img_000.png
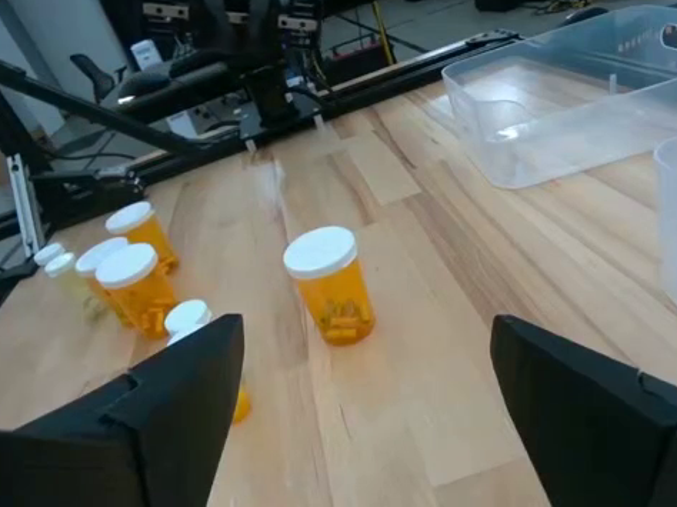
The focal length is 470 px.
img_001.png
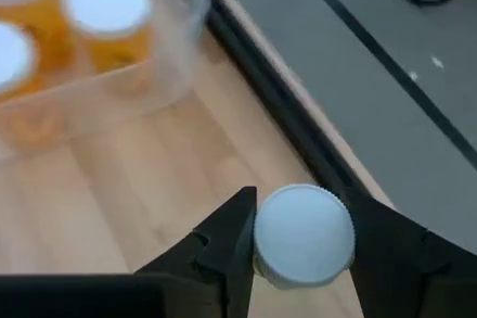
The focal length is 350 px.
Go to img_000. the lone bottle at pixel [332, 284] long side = 8 cm
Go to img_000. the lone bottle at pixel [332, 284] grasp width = 4 cm
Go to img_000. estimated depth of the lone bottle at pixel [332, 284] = 27 cm
